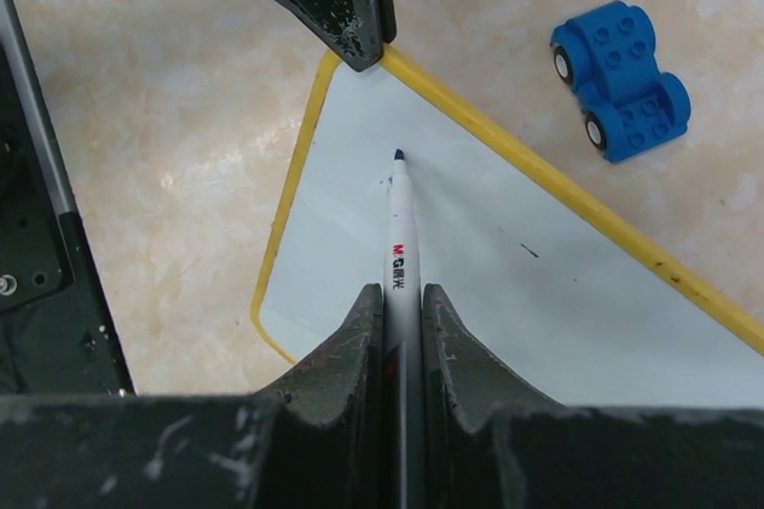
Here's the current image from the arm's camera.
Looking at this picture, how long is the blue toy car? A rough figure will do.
Around 9 cm, longest side.
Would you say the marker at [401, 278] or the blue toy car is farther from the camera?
It would be the blue toy car.
